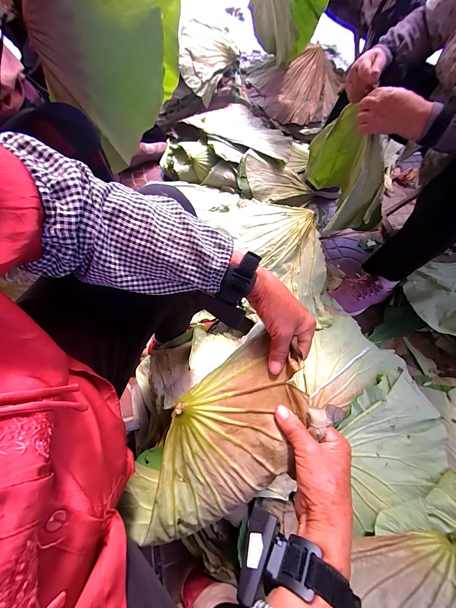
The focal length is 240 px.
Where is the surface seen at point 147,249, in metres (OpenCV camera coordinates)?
(-0.088, -0.059, 0.261)

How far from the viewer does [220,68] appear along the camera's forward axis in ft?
3.408

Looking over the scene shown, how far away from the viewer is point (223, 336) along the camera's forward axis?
0.662 m

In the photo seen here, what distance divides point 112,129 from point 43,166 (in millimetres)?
551

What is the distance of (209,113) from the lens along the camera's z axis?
1.028 m

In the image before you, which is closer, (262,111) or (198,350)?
(198,350)

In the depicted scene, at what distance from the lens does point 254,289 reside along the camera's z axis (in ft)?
0.955

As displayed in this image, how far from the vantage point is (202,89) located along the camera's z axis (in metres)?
1.019

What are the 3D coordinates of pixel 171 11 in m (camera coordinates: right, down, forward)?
(-0.128, -0.661, 0.543)

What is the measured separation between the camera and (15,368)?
0.606ft

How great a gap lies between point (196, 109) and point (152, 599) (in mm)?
1443

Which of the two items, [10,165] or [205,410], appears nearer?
[10,165]

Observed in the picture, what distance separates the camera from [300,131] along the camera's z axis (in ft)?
3.573

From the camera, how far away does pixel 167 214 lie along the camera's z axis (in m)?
0.273

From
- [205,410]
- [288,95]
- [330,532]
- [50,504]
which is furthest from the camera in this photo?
[288,95]

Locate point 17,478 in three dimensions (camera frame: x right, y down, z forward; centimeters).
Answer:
(-12.3, 10.2, 14.0)

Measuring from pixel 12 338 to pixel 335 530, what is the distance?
1.017 feet

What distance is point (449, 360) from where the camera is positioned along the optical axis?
71.7 cm

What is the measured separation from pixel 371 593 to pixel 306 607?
1.361 ft

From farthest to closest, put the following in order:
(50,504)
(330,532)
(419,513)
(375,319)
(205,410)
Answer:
(375,319) → (419,513) → (205,410) → (330,532) → (50,504)

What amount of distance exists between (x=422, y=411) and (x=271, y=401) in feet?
1.584

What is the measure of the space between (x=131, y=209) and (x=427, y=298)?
78.3cm

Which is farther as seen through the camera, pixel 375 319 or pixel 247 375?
pixel 375 319
